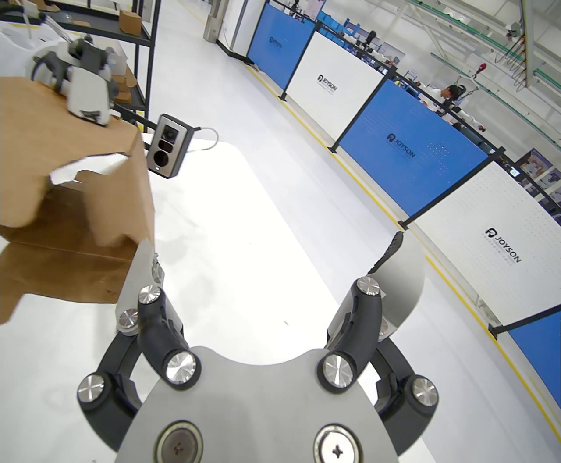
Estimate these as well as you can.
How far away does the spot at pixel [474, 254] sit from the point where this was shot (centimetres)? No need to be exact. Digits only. 214
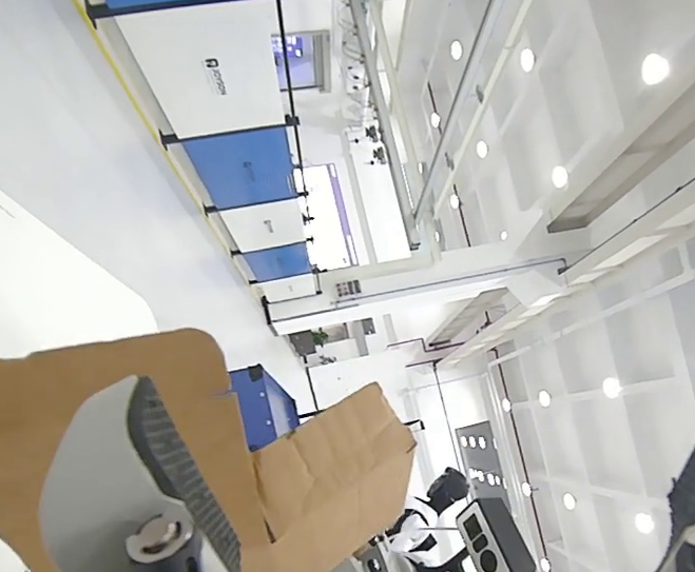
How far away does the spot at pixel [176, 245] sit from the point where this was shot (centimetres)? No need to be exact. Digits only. 423
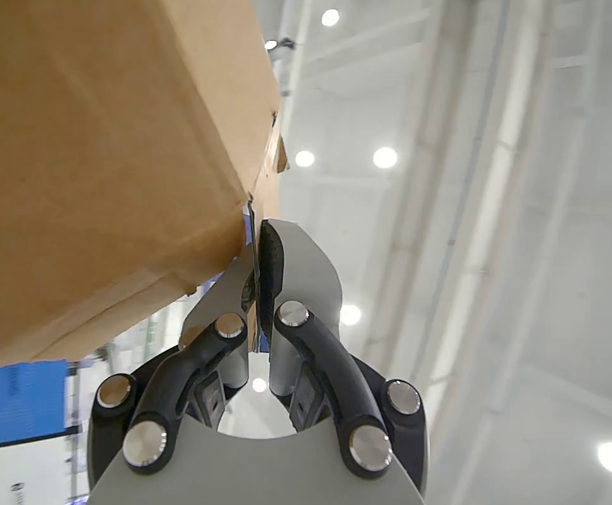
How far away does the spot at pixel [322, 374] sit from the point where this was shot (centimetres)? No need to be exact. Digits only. 8
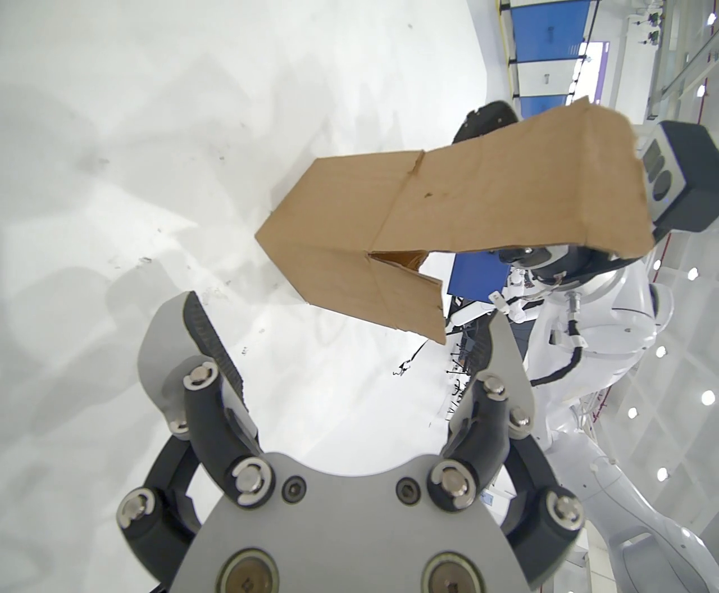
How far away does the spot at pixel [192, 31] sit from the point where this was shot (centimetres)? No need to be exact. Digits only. 11
